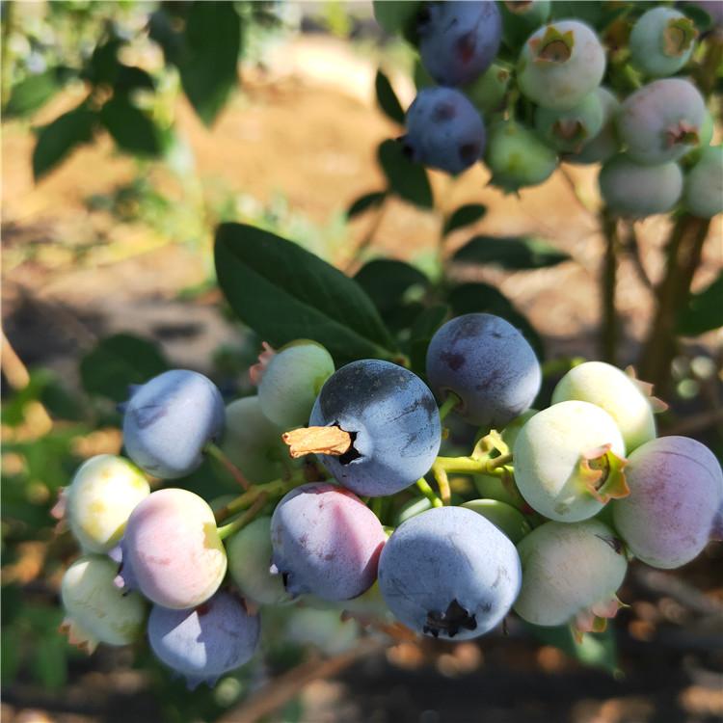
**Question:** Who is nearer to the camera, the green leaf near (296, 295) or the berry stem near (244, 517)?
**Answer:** berry stem

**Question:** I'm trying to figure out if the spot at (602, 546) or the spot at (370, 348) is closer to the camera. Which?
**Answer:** spot at (602, 546)

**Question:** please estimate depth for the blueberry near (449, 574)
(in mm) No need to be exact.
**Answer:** 136

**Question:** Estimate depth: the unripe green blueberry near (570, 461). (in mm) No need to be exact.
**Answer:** 139

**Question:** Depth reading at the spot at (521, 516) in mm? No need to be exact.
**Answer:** 151

